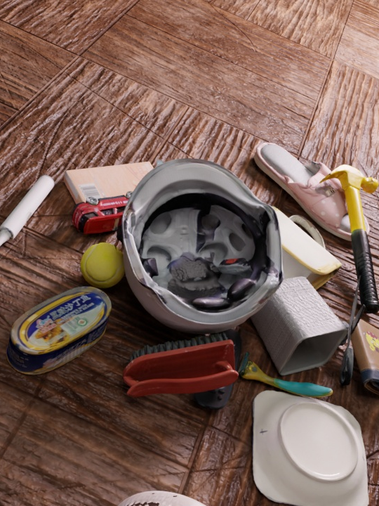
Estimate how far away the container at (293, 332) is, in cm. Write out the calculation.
Edges: (269, 299), (326, 363)
True size parallel to the image plane ≈ 12.5 cm
Apparent size = sqrt((326 - 269)^2 + (363 - 299)^2) = 86 px
Focal length ≈ 640 px
Distance = focal length * true size / apparent size = 640 * 12.5 / 86 = 93.0 cm
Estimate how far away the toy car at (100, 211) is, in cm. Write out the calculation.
Edges: (72, 216), (123, 211)
True size parallel to the image plane ≈ 8.0 cm
Apparent size = sqrt((123 - 72)^2 + (216 - 211)^2) = 51 px
Distance = focal length * true size / apparent size = 640 * 8.0 / 51 = 100.4 cm
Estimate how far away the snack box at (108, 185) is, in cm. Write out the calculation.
Edges: (64, 178), (153, 168)
True size parallel to the image plane ≈ 15.0 cm
Apparent size = sqrt((153 - 64)^2 + (178 - 168)^2) = 90 px
Distance = focal length * true size / apparent size = 640 * 15.0 / 90 = 106.7 cm
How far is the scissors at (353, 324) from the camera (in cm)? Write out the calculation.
Edges: (360, 283), (341, 385)
True size parallel to the image plane ≈ 14.9 cm
Apparent size = sqrt((360 - 341)^2 + (385 - 283)^2) = 104 px
Distance = focal length * true size / apparent size = 640 * 14.9 / 104 = 91.7 cm
